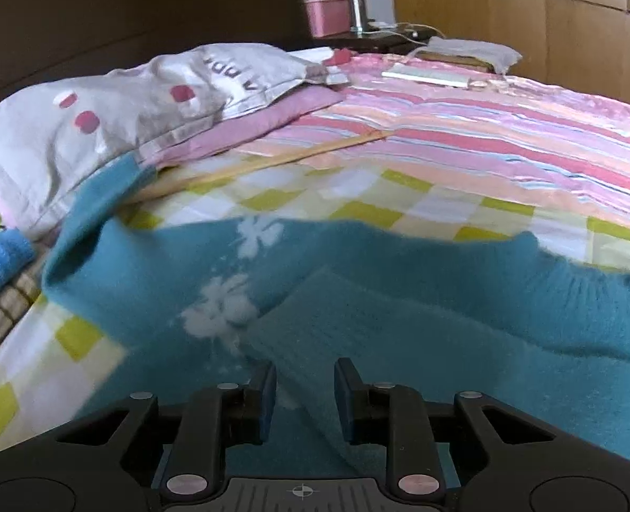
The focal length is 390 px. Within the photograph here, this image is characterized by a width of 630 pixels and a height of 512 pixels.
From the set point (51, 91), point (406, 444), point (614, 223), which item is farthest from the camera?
point (51, 91)

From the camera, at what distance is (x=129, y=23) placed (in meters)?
0.768

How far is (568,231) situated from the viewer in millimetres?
307

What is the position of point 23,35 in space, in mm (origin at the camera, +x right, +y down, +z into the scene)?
(-619, -486, 576)

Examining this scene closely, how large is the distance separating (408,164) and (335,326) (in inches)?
12.04

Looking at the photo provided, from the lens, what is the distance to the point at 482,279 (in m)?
0.244

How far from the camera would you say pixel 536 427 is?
6.8cm

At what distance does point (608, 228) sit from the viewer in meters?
0.302

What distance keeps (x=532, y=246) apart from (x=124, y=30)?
0.967m

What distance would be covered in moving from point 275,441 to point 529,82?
102.8 cm

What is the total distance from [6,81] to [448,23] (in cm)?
199.5

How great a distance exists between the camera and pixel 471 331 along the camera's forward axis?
0.210 m

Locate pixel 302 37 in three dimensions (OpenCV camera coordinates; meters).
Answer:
(-0.039, -0.769, 1.241)

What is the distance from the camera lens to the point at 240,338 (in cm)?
22.5

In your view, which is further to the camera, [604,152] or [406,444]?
[604,152]

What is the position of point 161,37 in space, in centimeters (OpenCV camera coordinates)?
(-38.8, -56.7, 85.2)

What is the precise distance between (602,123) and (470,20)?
1.500 meters

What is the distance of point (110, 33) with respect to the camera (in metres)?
0.740

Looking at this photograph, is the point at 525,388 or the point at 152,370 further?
the point at 152,370

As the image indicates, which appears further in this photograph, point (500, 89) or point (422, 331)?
point (500, 89)

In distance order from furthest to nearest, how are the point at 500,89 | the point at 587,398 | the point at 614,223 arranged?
the point at 500,89 > the point at 614,223 > the point at 587,398

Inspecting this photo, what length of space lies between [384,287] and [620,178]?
40.1 cm

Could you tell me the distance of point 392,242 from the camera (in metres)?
0.282
